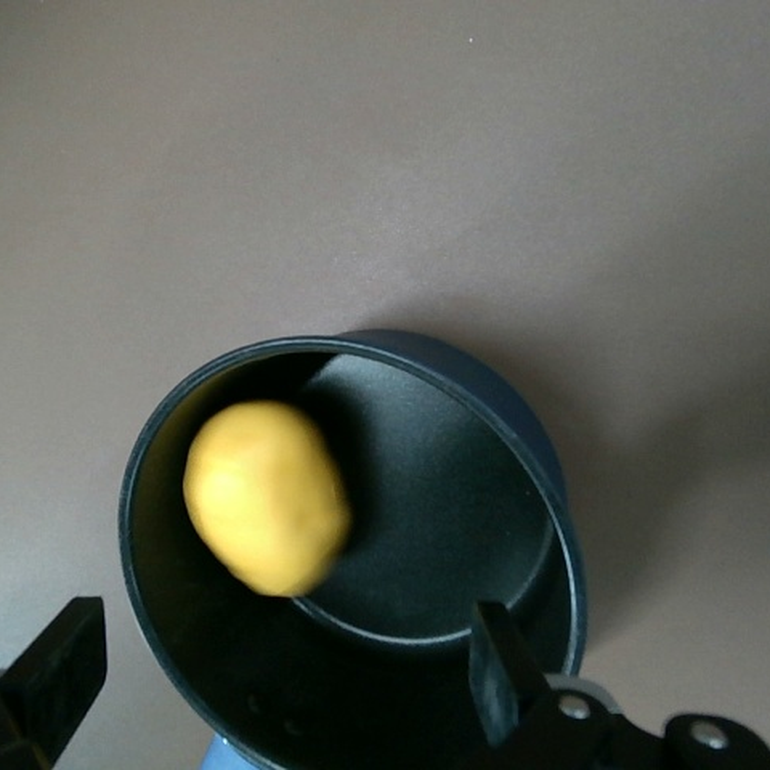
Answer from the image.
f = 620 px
Input: In the photo, is the potato right or left of the pot at (459, 482)?
Output: Left.
Input: Is the potato wider than 200 mm in width? Write 1 for yes and 0 for no.
Output: 0
